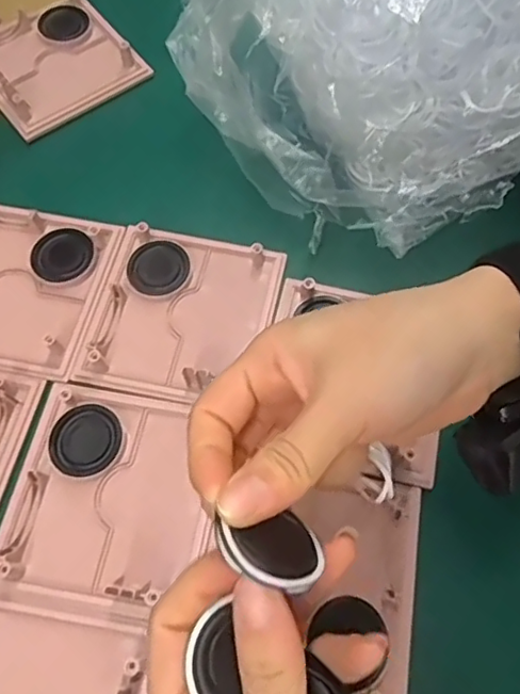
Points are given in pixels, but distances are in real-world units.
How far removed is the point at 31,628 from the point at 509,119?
38.4cm

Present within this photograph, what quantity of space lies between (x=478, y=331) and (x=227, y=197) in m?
0.301

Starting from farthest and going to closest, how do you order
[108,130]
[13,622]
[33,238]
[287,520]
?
[108,130]
[33,238]
[13,622]
[287,520]

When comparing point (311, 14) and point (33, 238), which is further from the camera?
point (33, 238)

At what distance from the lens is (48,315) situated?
395mm

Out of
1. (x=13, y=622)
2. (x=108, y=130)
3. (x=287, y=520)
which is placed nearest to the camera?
(x=287, y=520)

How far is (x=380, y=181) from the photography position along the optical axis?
420 millimetres

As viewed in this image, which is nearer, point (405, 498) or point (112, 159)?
point (405, 498)

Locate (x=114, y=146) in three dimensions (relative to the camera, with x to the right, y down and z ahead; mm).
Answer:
(-109, -151, 460)

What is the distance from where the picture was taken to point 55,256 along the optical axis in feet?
1.327

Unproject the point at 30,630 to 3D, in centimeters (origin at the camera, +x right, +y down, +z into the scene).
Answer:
(-11.1, 13.5, 33.6)

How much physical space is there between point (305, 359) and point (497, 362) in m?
0.072

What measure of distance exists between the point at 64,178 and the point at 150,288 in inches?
4.93

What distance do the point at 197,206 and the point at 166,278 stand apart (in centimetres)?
10.2

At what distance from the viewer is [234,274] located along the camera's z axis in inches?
15.70

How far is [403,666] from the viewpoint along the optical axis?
32.0 centimetres

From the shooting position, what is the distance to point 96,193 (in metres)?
0.459

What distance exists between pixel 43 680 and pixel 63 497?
82 millimetres

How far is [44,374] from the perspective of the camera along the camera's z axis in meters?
0.383

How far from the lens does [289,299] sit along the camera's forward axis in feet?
1.293

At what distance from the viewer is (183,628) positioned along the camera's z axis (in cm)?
22.4

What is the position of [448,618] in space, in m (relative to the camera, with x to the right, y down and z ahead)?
(0.106, 0.149, 0.365)
